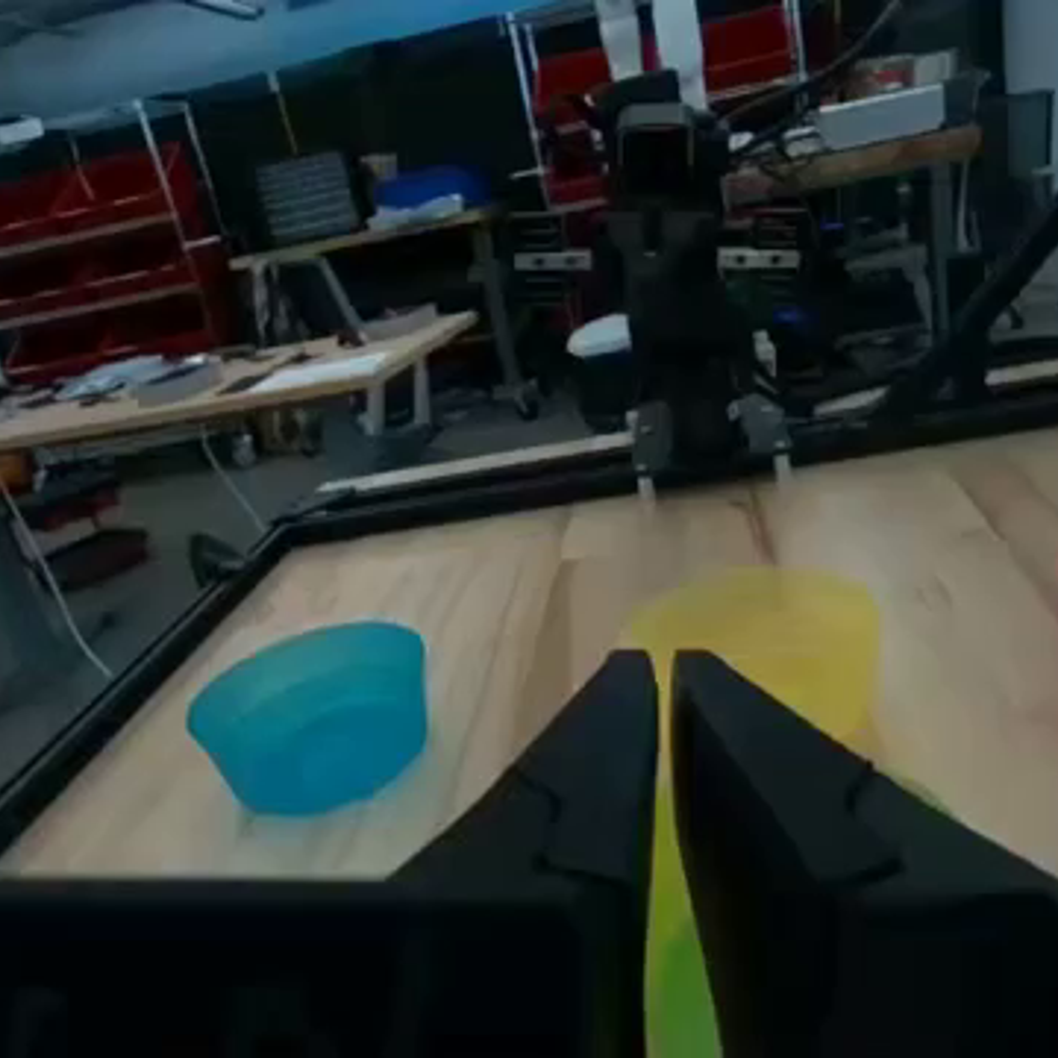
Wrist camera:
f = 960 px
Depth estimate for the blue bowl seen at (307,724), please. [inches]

Its depth is about 18.8in.

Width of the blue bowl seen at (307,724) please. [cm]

Around 10.4cm across.

